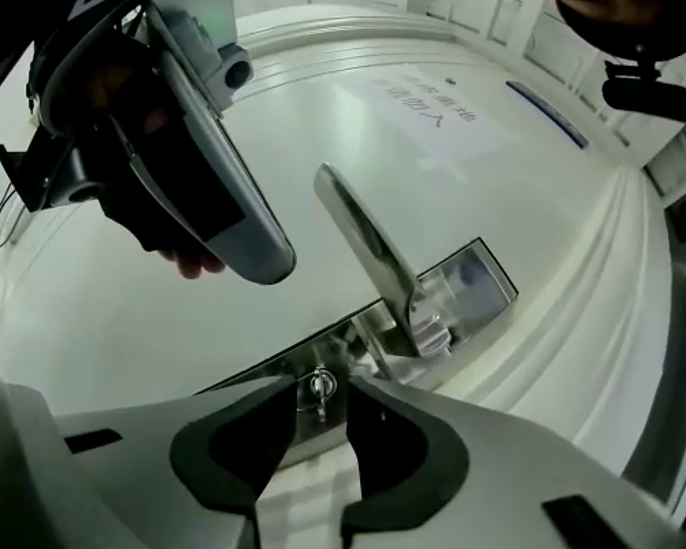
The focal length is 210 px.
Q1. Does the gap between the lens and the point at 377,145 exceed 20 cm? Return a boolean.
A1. true

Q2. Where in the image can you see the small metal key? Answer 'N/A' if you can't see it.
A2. 318,393

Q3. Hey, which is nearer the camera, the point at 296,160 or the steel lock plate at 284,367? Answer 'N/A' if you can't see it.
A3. steel lock plate at 284,367

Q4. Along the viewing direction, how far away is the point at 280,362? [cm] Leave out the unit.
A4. 15.2

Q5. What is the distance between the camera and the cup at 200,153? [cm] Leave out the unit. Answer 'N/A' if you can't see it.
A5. N/A

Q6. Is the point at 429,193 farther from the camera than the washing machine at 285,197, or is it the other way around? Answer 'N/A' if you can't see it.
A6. N/A

